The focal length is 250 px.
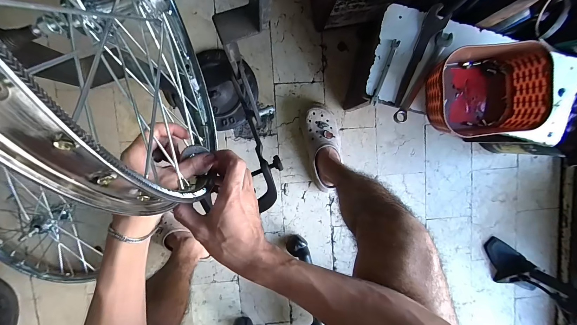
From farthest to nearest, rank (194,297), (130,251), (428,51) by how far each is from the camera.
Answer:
(194,297), (428,51), (130,251)

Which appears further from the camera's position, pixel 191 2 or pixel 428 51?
pixel 191 2

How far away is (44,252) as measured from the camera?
0.691m

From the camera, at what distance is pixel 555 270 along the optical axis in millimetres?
825

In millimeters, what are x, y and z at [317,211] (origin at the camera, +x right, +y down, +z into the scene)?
(89, 154, 770)

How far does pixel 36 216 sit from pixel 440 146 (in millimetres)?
1122

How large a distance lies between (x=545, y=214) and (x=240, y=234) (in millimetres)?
1050

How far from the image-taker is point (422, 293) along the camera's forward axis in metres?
0.272

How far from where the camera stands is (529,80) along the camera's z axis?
1.596ft

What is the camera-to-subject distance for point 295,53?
0.724m

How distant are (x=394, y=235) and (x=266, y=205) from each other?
0.747ft

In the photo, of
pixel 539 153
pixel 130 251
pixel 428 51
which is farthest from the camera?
pixel 539 153

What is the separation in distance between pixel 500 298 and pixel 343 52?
955 mm

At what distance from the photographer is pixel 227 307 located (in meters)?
0.780

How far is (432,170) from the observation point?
30.66 inches

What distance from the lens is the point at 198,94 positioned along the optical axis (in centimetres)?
44.9

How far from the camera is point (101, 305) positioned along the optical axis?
0.245 meters

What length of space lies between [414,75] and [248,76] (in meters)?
0.424

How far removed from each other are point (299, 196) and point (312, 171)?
3.55 inches

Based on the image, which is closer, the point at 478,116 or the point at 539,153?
the point at 478,116

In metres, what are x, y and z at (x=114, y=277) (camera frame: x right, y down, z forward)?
(-0.177, 0.117, 0.251)

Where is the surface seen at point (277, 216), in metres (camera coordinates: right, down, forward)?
(-0.033, 0.168, 0.765)
